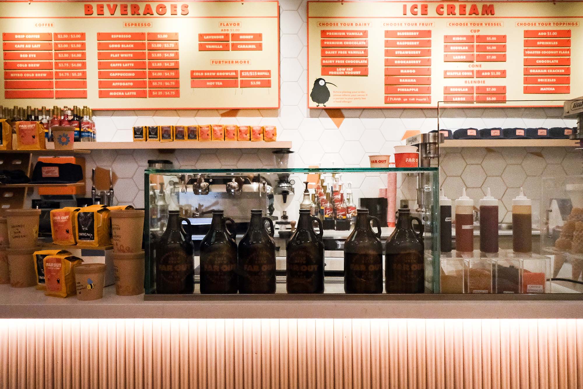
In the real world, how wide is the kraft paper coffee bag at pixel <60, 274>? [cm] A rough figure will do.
Around 10 centimeters.

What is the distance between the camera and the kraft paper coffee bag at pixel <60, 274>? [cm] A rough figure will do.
Around 193 centimeters.

